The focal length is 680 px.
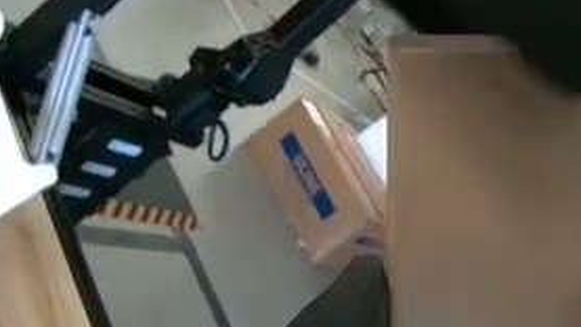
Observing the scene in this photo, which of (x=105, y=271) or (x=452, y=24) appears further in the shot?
(x=105, y=271)

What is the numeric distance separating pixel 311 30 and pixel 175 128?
0.699 ft

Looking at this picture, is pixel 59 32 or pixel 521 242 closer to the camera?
pixel 521 242

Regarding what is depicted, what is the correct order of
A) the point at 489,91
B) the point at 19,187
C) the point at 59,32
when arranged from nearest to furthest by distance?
the point at 489,91, the point at 19,187, the point at 59,32

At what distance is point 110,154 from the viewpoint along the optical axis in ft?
2.818

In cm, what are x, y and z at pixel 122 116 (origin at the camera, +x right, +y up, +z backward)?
(-18.5, 5.3, -82.6)

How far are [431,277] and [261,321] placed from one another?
2.726m

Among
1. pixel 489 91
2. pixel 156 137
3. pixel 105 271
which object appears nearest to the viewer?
pixel 489 91

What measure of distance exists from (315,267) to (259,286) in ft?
2.019

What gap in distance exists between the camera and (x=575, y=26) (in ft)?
0.264

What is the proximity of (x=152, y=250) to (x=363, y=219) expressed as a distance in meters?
1.244

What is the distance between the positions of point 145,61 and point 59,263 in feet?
8.624

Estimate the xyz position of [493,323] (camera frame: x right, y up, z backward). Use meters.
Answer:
(0.030, -0.024, -0.098)

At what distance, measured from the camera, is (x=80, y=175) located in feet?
2.841

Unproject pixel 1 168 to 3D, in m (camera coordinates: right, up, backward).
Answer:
(-0.194, -0.004, -0.510)

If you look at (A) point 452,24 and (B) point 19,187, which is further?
(B) point 19,187

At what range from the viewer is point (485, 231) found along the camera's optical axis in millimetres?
95

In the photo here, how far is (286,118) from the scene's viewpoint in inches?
146.88

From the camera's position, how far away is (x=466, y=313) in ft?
0.321

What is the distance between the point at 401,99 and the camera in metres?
0.095

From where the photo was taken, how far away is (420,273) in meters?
0.097

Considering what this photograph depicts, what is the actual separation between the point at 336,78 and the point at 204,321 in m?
2.879

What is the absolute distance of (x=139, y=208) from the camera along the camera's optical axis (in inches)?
101.48
